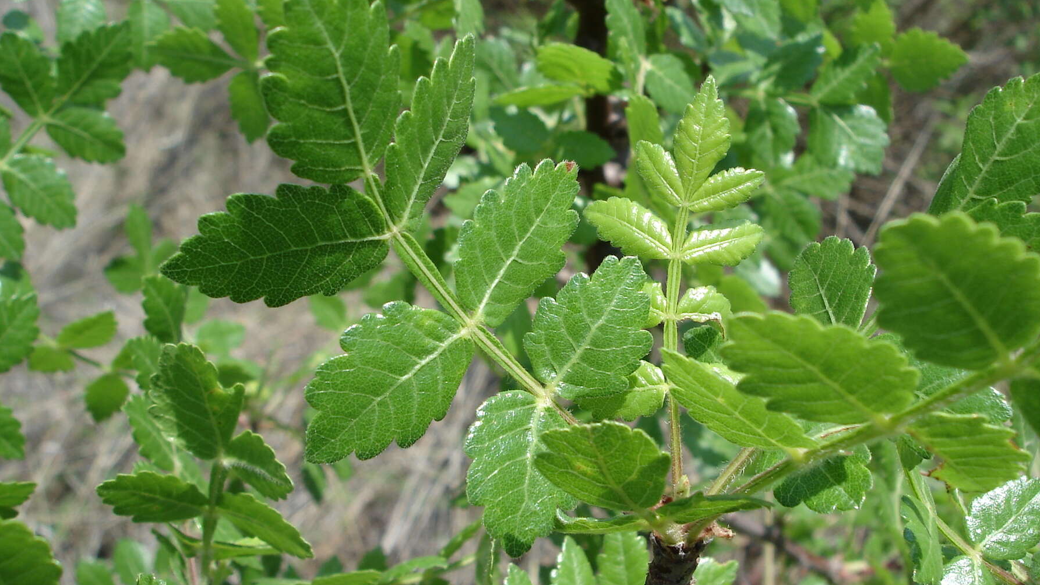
Query: Before I go further, how long is the green leaflet at (283, 244)?
Result: 27mm
Query: How wide is the green leaflet at (283, 244) from the gripper's point of view?
Result: 14mm
Query: How far away from the viewer does the green leaflet at (283, 244) sit?
Result: 120mm
